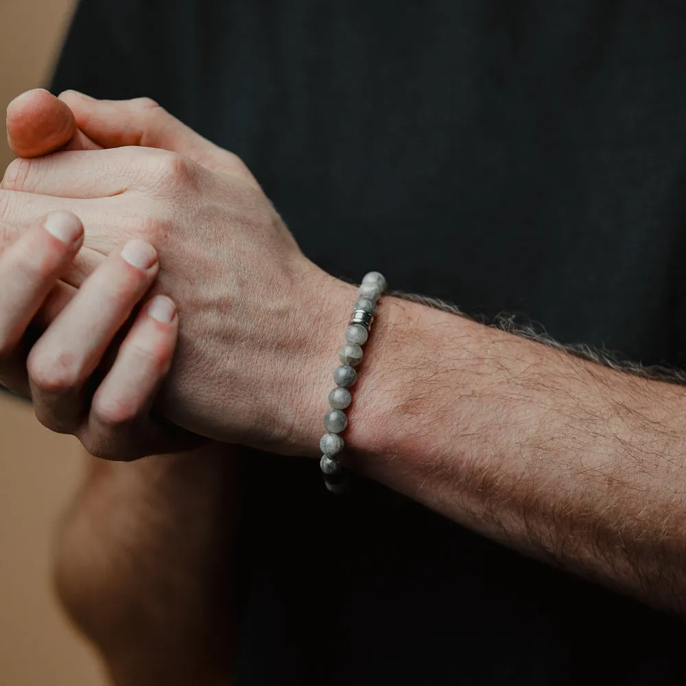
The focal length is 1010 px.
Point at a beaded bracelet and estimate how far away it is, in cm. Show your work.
Location: (348, 381)
Edge pixels: (327, 488), (370, 271)
Size in the image = √((370 − 327)² + (488 − 271)²) = 221 px
Real size ≈ 7.2 cm
Distance = focal length × real size / size in the image = 1010 × 7.2 / 221 = 32.9 cm
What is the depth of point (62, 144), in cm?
34.0
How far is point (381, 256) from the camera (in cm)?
45.4
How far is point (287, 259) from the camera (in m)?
0.346
